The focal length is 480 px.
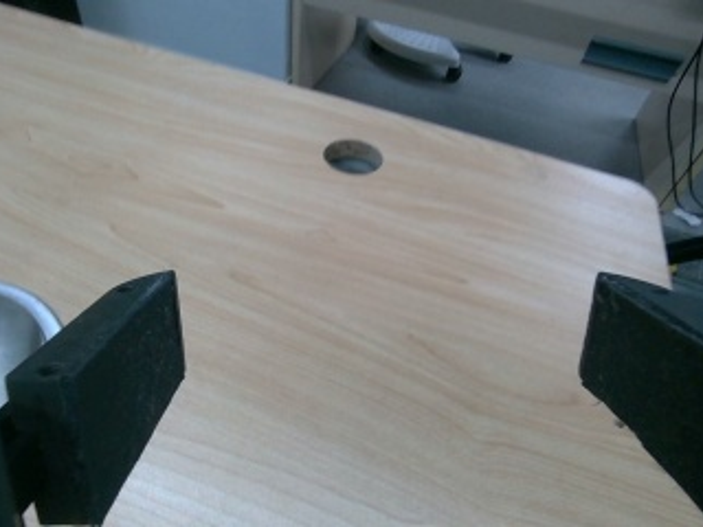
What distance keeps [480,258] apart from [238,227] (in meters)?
0.169

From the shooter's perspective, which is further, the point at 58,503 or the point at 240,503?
the point at 240,503

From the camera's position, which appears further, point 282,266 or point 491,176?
point 491,176

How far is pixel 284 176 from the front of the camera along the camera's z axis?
1.220ft

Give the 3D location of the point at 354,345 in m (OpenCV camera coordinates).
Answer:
(0.002, 0.047, 0.275)

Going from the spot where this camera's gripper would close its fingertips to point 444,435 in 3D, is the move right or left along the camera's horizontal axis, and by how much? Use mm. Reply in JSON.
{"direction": "right", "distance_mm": 42}

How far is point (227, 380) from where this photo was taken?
0.250 m

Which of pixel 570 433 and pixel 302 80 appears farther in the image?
pixel 302 80

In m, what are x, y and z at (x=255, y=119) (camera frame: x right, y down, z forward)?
(-0.085, -0.128, 0.421)

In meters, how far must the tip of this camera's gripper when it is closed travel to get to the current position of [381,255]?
0.214

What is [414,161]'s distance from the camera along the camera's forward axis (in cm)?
40.5

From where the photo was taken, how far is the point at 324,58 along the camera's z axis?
169.0 cm

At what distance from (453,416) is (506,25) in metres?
1.240

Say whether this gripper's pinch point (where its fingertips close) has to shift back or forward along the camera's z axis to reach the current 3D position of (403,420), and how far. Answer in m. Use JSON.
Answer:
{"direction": "forward", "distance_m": 0.135}

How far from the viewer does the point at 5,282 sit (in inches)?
10.80

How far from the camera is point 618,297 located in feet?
0.281

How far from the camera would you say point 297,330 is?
27.7 cm

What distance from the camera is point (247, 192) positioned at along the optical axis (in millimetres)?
354

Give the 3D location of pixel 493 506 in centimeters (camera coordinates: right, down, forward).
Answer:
(6.6, 11.4, 22.5)

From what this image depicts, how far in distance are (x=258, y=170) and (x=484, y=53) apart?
1.946m

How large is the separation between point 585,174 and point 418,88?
4.734 ft

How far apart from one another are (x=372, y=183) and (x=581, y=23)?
1092 mm

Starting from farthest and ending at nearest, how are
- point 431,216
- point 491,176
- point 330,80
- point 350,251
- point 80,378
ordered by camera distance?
point 330,80 > point 491,176 > point 431,216 > point 350,251 > point 80,378

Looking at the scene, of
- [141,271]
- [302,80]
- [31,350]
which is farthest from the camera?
[302,80]

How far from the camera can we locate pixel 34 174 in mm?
340

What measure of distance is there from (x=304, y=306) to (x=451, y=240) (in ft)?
0.400

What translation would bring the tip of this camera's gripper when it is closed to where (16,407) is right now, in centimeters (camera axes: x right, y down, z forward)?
(-4.8, 1.2, -5.4)
